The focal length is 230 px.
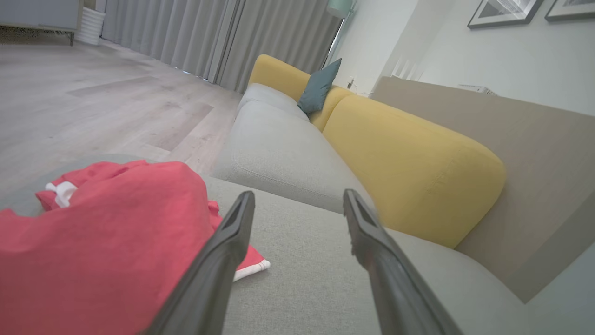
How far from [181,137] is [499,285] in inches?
62.67

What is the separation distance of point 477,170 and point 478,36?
4.086ft

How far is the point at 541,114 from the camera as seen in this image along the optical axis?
729 millimetres

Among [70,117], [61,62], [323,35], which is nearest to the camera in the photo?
[70,117]

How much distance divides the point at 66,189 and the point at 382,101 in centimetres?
180.4

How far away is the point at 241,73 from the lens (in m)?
3.418

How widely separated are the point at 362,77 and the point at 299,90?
86.8 cm

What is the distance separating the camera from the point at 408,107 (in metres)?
1.395

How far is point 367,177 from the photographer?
3.249 feet

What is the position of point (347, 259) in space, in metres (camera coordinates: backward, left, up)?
(-0.387, -0.085, -0.141)

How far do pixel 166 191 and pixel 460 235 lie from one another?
0.954 meters

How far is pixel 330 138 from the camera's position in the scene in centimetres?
153.0

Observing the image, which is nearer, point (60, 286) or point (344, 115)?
point (60, 286)

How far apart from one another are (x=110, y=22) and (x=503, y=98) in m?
4.241

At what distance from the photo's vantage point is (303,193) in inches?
27.18

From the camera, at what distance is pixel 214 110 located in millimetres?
2184

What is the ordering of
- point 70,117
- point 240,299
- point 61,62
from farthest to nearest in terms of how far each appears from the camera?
point 61,62
point 70,117
point 240,299

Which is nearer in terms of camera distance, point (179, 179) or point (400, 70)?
point (179, 179)

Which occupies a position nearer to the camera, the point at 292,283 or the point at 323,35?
the point at 292,283

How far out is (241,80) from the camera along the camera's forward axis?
345.7 cm

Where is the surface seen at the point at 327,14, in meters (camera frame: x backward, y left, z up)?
(-3.232, -0.428, 2.368)

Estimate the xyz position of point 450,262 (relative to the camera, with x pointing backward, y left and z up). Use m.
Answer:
(-0.568, -0.388, -0.216)

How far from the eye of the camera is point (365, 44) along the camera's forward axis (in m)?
2.285
